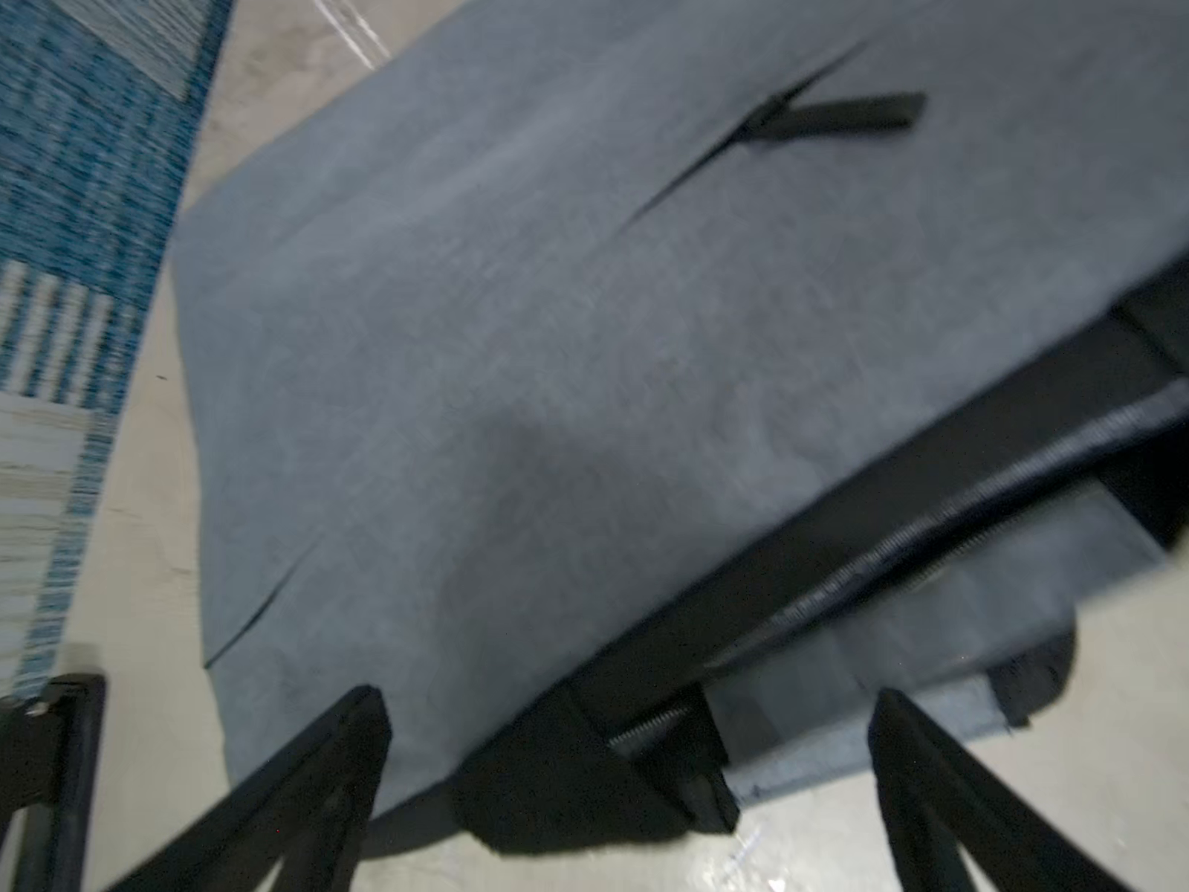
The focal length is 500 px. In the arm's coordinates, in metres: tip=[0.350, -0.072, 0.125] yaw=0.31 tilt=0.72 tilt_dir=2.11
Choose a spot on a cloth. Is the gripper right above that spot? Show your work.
Cloth: pixel (527, 382)
Spot straight below the gripper: (694, 635)
Error right in the picture ≈ -0.039 m
Error up in the picture ≈ 0.077 m
Picture right, in the arm's axes = (cos(yaw), sin(yaw)) = (cos(0.31), sin(0.31)) = (0.952, 0.305)
Picture up, in the arm's axes = (-sin(yaw), cos(yaw)) = (-0.305, 0.952)
Move = error right * picture right + error up * picture up = -0.039 * (0.952, 0.305) + 0.077 * (-0.305, 0.952) = (-0.061, 0.061) m
Target = tip + move = (0.350, -0.072) + (-0.061, 0.061) = (0.289, -0.011) m
Length of the move = sqrt((-0.061)^2 + 0.061^2) = 0.086 m
Lined up (within 0.02 m)? 0.086 >= 0.02, so no
